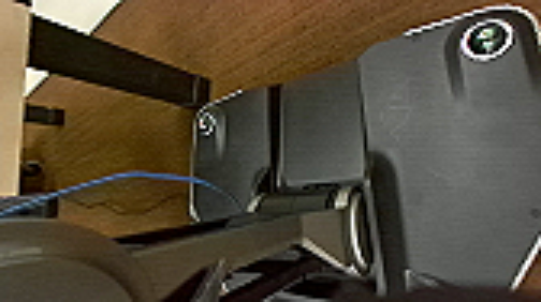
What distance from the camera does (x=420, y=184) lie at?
41.5cm

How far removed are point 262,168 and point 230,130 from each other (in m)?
0.134

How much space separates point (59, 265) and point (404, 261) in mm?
417

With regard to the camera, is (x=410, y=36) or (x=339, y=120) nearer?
(x=410, y=36)

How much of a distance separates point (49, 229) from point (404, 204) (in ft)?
1.367

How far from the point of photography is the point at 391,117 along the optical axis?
0.453 m

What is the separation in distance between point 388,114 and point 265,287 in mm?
321

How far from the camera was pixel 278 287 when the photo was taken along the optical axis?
0.291 m

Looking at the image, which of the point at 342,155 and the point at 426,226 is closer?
the point at 426,226

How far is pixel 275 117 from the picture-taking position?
2.019ft

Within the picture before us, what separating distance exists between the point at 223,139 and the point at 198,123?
97 mm

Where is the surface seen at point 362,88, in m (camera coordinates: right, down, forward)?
(0.154, -0.106, 0.488)

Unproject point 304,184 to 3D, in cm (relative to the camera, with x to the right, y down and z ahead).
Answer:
(6.5, 6.5, 55.7)

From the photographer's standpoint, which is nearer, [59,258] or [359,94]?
[59,258]

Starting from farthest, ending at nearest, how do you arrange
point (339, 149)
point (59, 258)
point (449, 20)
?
point (339, 149)
point (449, 20)
point (59, 258)

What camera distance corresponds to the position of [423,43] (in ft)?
1.457

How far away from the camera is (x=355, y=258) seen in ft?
1.240

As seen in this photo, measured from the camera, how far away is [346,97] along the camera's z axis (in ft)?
1.801

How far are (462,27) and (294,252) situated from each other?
0.393 metres

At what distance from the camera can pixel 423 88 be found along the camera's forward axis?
436 millimetres

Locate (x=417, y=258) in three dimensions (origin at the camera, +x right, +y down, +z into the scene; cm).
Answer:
(20.2, 14.9, 40.1)

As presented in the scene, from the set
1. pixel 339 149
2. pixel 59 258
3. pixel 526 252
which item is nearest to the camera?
pixel 59 258

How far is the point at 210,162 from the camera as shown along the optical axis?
678 millimetres
